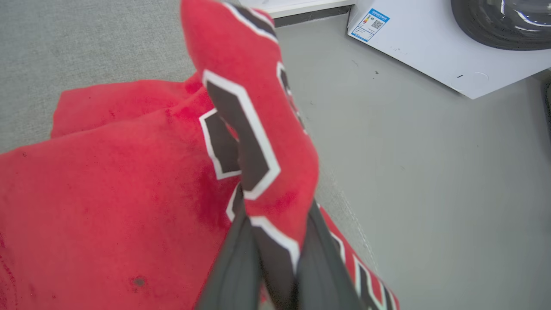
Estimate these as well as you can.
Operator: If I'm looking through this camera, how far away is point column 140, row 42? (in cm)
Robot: about 17.7 cm
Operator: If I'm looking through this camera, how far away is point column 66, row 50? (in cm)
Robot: about 15.7 cm
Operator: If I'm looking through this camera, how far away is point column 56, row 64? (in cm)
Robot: about 15.1 cm
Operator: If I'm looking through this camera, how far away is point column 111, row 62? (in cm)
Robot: about 16.4 cm
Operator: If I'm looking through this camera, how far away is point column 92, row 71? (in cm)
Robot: about 15.8 cm
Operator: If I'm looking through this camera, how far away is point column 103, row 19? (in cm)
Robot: about 17.3 cm
